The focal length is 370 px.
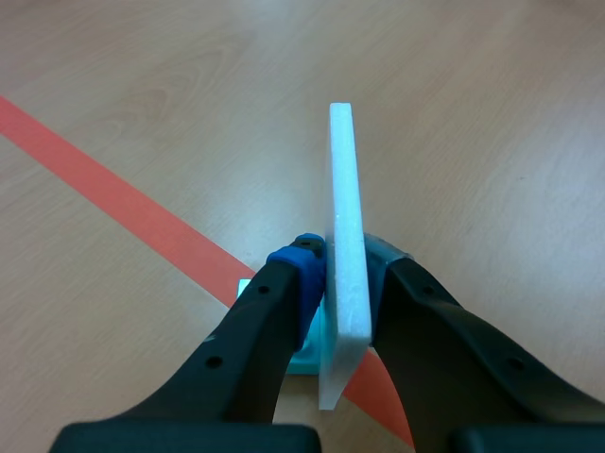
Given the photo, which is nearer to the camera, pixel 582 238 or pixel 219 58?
pixel 582 238

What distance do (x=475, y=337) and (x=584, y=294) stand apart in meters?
0.12

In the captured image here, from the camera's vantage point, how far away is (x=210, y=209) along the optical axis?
18.2 centimetres

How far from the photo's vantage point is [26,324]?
157mm

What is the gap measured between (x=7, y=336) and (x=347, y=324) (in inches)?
6.20

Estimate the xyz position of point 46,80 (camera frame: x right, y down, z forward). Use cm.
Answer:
(-16.9, -10.0, 24.0)

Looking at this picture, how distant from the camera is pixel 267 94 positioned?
22.0cm

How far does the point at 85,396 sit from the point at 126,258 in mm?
59

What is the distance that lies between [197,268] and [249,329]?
0.328ft

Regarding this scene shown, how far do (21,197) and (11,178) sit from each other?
0.65 inches

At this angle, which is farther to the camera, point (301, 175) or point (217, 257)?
point (301, 175)

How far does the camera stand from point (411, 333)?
85 mm

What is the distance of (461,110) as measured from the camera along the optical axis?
0.20m

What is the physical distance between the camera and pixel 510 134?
0.636 ft

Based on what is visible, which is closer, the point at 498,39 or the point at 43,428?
the point at 43,428

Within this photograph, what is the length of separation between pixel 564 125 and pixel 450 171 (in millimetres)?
71

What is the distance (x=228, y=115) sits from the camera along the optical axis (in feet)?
0.70

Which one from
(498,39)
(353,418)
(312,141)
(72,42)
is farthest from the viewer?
(72,42)

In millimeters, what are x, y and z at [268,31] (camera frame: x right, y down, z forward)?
(-25, -138, 251)

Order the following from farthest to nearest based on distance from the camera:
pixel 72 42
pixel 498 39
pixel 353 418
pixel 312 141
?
pixel 72 42
pixel 498 39
pixel 312 141
pixel 353 418

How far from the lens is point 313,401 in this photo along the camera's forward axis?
13.7 centimetres

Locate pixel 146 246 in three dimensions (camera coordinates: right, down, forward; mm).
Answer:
(-74, 6, 173)

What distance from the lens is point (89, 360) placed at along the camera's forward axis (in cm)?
14.8
